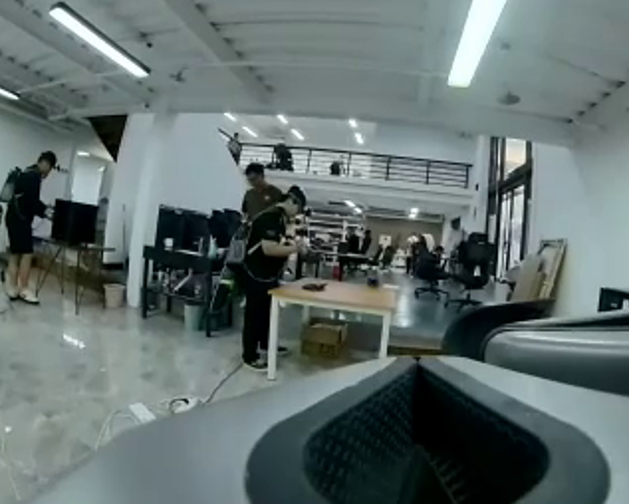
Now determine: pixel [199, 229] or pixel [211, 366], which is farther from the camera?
Pixel [199, 229]
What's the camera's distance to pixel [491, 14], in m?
Approximately 1.14 m
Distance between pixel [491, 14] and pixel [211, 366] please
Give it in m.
Approximately 3.38 m
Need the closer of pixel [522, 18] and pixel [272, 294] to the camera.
Pixel [522, 18]
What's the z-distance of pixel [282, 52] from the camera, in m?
Approximately 2.62 m
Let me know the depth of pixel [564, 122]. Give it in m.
Approximately 2.54 m
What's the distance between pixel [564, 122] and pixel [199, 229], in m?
Approximately 5.76 m
